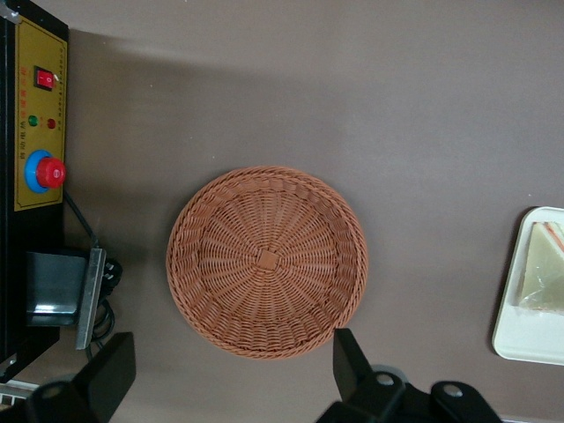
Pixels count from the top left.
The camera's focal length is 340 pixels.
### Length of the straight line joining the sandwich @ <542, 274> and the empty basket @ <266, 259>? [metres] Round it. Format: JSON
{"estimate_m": 0.46}

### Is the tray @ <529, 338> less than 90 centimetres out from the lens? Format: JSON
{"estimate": true}

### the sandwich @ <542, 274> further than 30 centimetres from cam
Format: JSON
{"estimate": true}

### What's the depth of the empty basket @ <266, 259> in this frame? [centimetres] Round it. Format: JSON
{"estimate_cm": 54}

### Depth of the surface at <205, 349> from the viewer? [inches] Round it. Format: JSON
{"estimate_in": 23}

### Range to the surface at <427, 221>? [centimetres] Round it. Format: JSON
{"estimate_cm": 55}

